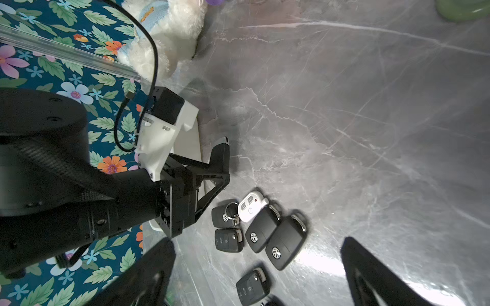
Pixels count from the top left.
Depth comparison of the black key fob at column 264, row 224 and the white plush bear at column 172, row 19: the farther is the white plush bear.
The longest visible dimension of the black key fob at column 264, row 224 is 6.8 cm.
Edge to edge, the black key fob at column 264, row 224 spans 3.3 cm.
In the real world, the longest dimension of the black car key at column 288, row 237 is about 6.6 cm.
Measured from the camera, the farther of the black flip key at column 225, row 218 and the black car key at column 288, row 237 is the black flip key.
